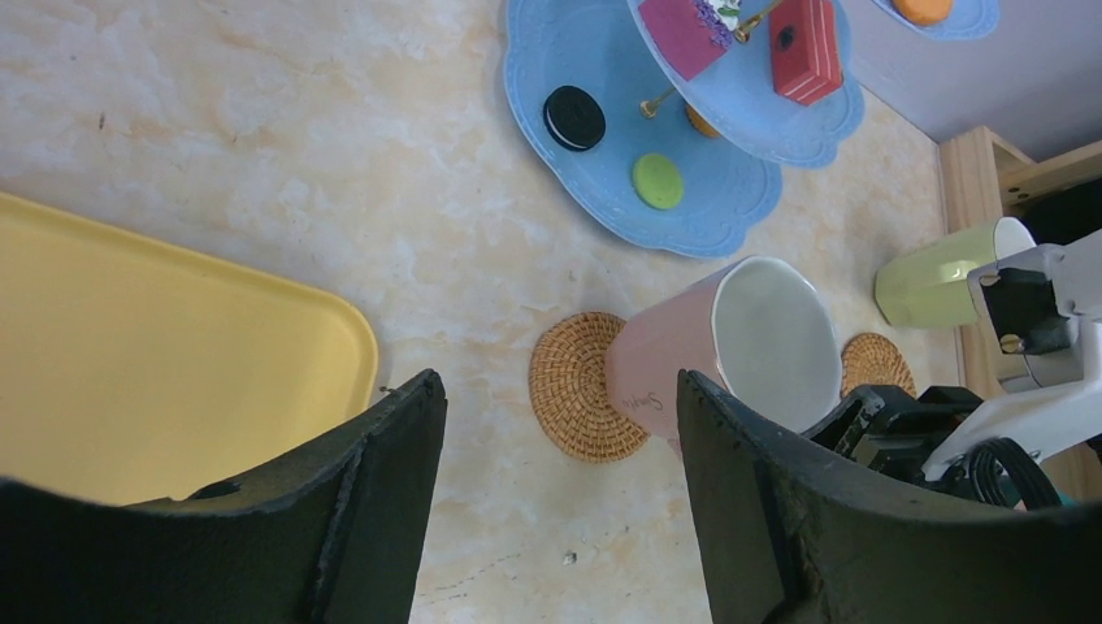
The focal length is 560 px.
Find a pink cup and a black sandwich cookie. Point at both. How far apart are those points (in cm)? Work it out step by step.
Pink cup: at (743, 330), depth ≈ 29.8 cm
Black sandwich cookie: at (572, 113), depth ≈ 39.4 cm
Difference across the image ≈ 17.4 cm
Depth difference = 39.4 − 29.8 = 9.6 cm
Total distance = √(difference across the image² + depth difference²) = √(17.4² + 9.6²) = 19.9 cm
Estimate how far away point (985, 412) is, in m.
0.177
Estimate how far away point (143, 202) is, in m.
0.270
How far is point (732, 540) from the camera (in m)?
0.102
